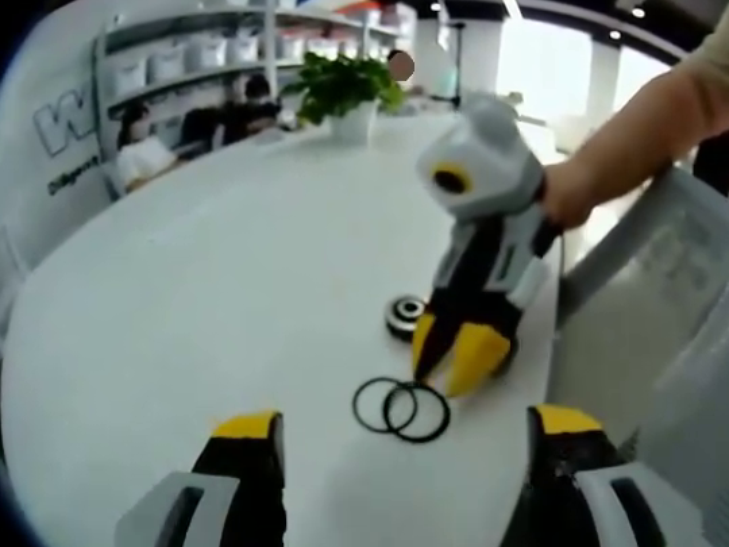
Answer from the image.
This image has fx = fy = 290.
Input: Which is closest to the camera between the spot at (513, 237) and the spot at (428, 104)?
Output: the spot at (513, 237)
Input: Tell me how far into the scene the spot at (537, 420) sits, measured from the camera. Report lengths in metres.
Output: roughly 0.082 meters
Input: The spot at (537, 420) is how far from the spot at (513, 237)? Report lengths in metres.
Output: roughly 0.119 meters
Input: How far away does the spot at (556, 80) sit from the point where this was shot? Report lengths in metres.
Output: roughly 2.946 meters
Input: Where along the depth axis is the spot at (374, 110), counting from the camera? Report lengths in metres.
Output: roughly 0.773 meters
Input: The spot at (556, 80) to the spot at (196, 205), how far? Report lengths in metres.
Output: roughly 4.989 meters
